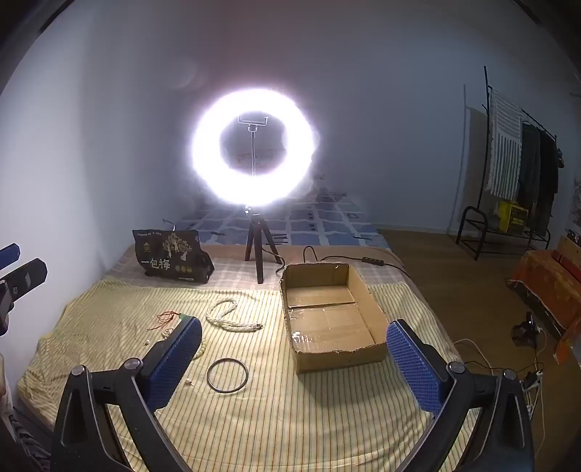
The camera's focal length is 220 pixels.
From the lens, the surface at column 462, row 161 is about one thousand five hundred forty millimetres away.
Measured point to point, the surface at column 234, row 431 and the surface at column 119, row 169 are eight hundred seventy-three millimetres apart.
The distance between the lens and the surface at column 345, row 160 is one thousand six hundred sixty-six millimetres.
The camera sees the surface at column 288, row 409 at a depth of two hundred seventy-five millimetres.
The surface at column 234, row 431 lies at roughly two hundred thirty-five millimetres from the camera.
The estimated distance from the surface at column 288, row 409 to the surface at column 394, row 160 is one thousand nine hundred one millimetres.
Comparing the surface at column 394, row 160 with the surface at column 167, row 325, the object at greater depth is the surface at column 394, row 160.
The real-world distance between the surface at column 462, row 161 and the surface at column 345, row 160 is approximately one thousand two hundred four millimetres.
